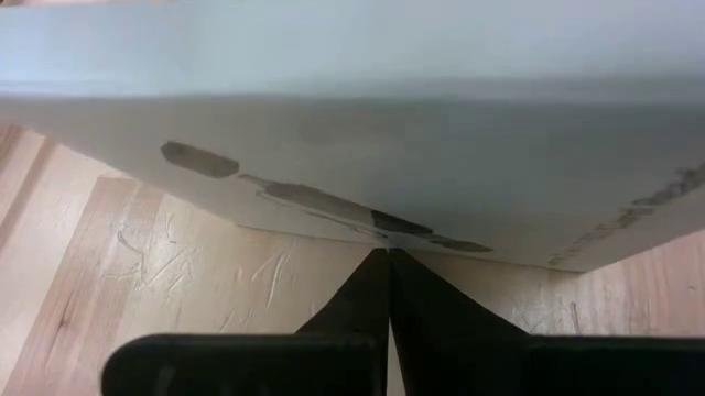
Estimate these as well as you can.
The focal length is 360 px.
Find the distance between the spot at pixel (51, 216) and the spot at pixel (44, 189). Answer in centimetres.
1.6 centimetres.
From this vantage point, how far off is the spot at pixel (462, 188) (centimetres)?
6.0 centimetres.
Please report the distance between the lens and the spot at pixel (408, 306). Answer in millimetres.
78 millimetres.
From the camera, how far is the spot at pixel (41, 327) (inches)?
5.3 inches.
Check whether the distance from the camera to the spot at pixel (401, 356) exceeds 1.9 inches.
Yes.
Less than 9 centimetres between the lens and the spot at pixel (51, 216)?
No.
